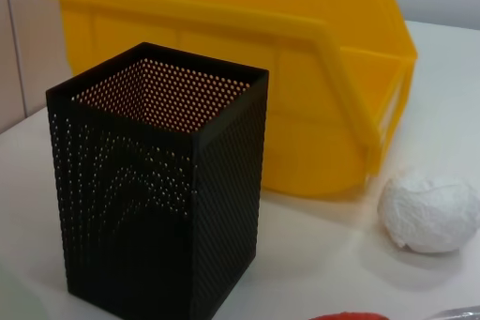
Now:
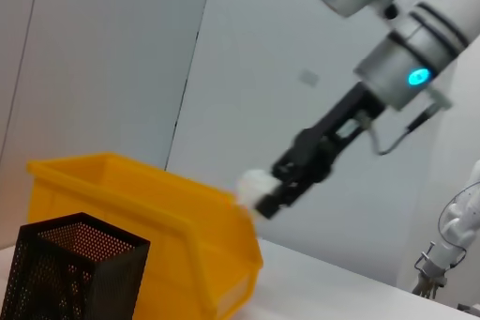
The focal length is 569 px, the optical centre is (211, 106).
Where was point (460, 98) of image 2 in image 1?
out of view
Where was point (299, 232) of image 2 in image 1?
out of view
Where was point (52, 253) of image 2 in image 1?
[110, 129]
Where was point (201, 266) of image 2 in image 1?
[349, 87]
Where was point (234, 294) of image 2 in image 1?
[392, 109]
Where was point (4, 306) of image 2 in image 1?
[61, 213]
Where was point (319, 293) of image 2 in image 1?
[475, 73]
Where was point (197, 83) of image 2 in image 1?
out of view
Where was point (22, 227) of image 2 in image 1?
[46, 93]
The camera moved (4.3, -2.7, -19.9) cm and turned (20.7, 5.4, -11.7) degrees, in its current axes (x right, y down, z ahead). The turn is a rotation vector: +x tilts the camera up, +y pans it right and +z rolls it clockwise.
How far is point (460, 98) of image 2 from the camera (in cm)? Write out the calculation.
Match in image 1: out of view, so can't triangulate
Depth: about 242.7 cm
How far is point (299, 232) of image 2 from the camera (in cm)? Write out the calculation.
Match in image 1: out of view, so can't triangulate
Depth: about 90.6 cm
